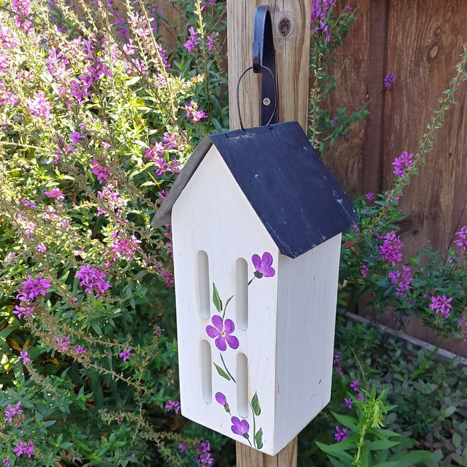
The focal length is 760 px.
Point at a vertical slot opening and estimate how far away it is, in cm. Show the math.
Position in the image: (242, 293)
Opposite edges: (241, 257), (242, 329)
Size in pixels = sqrt((242 - 241)**2 + (329 - 257)**2) = 72 px
Real size ~ 6.2 cm
Distance = focal length * real size / size in pixels = 760 * 6.2 / 72 = 65.4 cm
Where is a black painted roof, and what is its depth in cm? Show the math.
Position in the image: (276, 185)
Opposite edges: (196, 149), (356, 219)
Size in pixels = sqrt((356 - 196)**2 + (219 - 149)**2) = 175 px
Real size ~ 14.6 cm
Distance = focal length * real size / size in pixels = 760 * 14.6 / 175 = 63.4 cm
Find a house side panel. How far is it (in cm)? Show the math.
Position in the image: (223, 249)
Opposite edges: (209, 151), (236, 439)
Size in pixels = sqrt((236 - 209)**2 + (439 - 151)**2) = 289 px
Real size ~ 25.2 cm
Distance = focal length * real size / size in pixels = 760 * 25.2 / 289 = 66.3 cm
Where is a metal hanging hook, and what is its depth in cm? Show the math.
Position in the image: (261, 65)
Opposite edges: (262, 5), (263, 125)
Size in pixels = sqrt((263 - 262)**2 + (125 - 5)**2) = 120 px
Real size ~ 10.8 cm
Distance = focal length * real size / size in pixels = 760 * 10.8 / 120 = 68.4 cm
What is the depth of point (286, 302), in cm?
64.6
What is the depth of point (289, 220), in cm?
61.9
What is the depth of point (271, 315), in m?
0.638
